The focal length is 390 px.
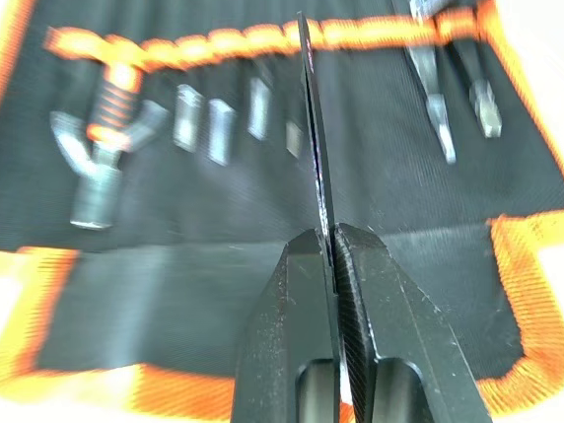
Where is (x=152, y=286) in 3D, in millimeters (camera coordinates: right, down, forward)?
(-37, 21, 110)

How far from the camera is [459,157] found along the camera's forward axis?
0.129m

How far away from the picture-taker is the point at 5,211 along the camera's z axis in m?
0.125

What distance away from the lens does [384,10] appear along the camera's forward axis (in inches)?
6.30

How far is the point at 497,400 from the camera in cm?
9.4

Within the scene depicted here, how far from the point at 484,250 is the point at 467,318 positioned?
0.021 metres

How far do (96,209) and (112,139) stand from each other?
0.029 meters

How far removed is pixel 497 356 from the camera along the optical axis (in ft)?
0.326

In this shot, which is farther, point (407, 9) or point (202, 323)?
point (407, 9)

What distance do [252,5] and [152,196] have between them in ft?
0.319

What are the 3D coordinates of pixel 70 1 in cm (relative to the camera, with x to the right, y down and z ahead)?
(-9.4, -9.3, 16.8)

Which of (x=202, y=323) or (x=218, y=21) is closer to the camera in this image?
(x=202, y=323)

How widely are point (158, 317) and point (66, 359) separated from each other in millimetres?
24

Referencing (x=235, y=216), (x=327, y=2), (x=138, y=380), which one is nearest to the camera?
(x=138, y=380)

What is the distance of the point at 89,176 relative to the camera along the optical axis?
136mm

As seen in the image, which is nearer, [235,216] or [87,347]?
[87,347]

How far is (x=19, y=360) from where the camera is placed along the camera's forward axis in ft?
0.326

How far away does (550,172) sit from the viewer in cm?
12.2

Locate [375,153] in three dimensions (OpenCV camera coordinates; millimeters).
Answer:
(32, -20, 134)

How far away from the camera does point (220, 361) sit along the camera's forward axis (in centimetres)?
9.7

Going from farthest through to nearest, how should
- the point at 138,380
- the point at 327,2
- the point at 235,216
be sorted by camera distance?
the point at 327,2 → the point at 235,216 → the point at 138,380

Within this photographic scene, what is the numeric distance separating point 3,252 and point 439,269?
130mm

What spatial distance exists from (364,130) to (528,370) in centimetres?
8.8
